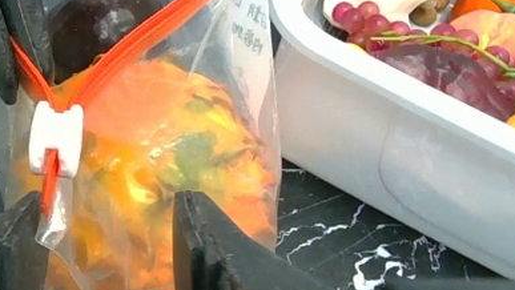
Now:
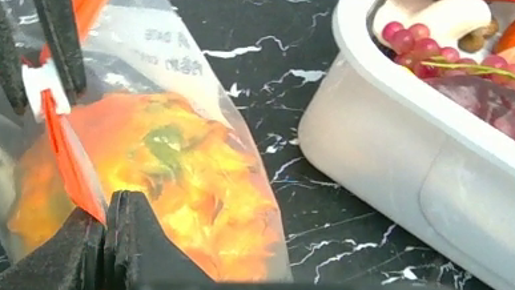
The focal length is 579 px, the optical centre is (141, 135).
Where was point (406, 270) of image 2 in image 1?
[379, 248]
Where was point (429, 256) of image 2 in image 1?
[401, 232]
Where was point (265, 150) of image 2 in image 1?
hidden
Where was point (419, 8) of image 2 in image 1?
out of view
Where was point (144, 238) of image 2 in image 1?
on the gripper
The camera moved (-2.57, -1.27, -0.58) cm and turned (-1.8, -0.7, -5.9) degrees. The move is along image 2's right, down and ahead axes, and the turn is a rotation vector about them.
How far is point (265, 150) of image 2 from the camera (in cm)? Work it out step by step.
In image 1: hidden, so can't triangulate
Depth by eye ≈ 44.1 cm
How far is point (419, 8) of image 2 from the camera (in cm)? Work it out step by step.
In image 1: out of view, so can't triangulate
Depth by eye ≈ 48.5 cm
